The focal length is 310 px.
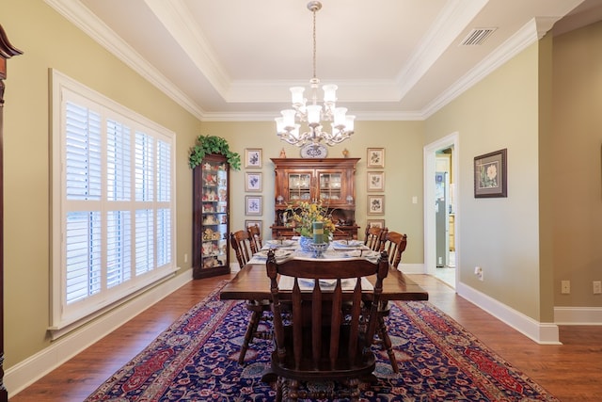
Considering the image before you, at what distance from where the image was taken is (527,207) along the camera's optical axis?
9.21ft

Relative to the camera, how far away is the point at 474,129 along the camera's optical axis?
3.69m

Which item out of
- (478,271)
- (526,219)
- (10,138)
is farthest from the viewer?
(478,271)

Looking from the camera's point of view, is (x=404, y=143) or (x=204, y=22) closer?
(x=204, y=22)

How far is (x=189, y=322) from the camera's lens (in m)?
3.04

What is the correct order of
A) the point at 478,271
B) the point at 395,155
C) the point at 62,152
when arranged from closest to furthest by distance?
the point at 62,152 → the point at 478,271 → the point at 395,155

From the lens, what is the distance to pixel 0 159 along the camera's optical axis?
5.14ft

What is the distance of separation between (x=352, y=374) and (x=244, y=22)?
10.5 ft

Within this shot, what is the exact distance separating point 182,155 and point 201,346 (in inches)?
112

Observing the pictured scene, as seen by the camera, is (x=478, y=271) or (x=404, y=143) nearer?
(x=478, y=271)

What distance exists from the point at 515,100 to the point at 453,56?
2.57 feet

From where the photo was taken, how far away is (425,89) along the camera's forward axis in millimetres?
4227

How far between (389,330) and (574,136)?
258 cm

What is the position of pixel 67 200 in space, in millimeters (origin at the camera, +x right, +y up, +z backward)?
(-1755, 7, -2334)

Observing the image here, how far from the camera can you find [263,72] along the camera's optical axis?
14.1 ft

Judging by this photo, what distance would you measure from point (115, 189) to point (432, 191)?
4.53 meters

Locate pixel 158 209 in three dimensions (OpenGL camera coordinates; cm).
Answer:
(-172, -10, -376)

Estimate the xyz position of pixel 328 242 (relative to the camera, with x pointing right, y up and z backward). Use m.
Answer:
(0.23, -0.35, -2.59)

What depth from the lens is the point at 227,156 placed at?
16.7 feet

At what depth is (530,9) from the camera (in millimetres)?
2471

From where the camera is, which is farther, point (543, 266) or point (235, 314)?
point (235, 314)

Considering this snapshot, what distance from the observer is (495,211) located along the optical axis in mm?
3303

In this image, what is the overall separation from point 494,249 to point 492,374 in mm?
1568
